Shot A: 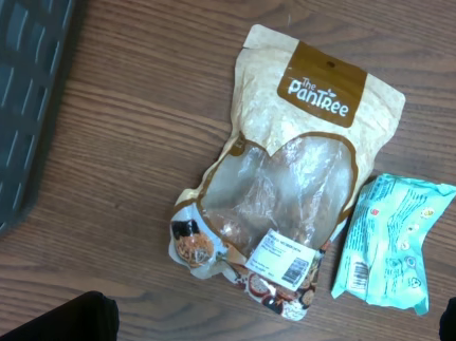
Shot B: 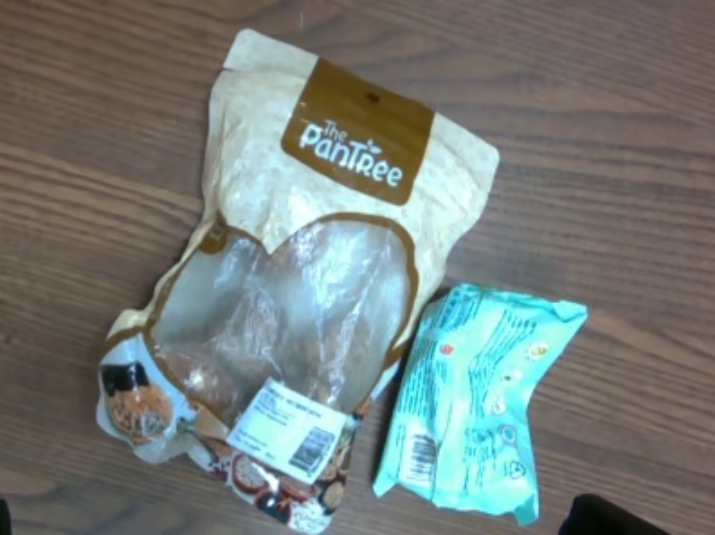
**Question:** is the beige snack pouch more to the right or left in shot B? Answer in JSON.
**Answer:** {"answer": "left"}

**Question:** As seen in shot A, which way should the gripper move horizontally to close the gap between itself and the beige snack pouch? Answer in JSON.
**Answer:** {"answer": "right"}

